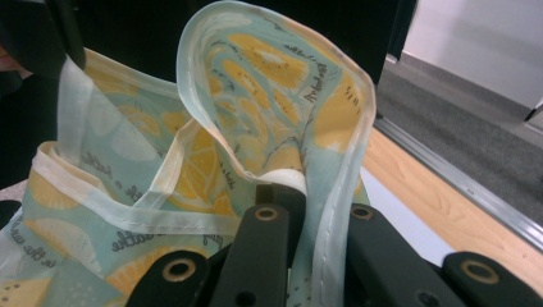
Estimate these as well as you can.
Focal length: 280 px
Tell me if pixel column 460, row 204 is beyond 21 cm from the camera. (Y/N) Y.
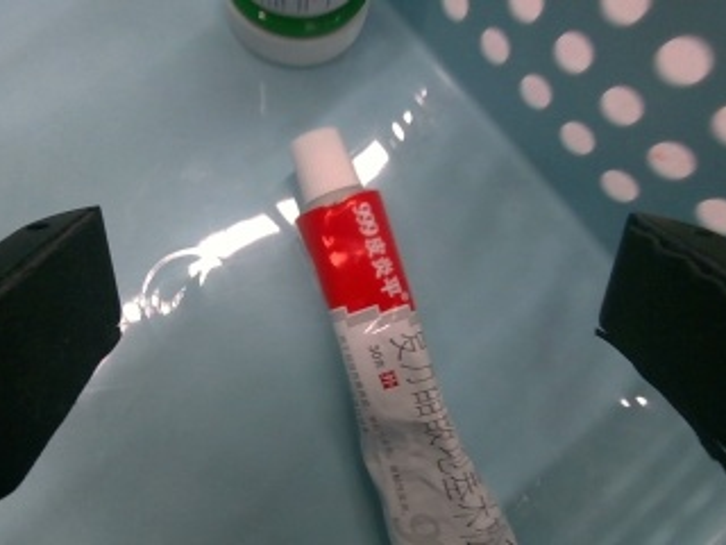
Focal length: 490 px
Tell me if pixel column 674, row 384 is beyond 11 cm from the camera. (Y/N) N.
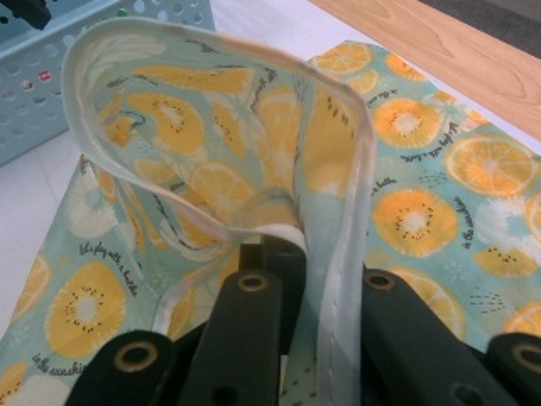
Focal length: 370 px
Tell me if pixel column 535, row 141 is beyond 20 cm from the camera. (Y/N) Y.
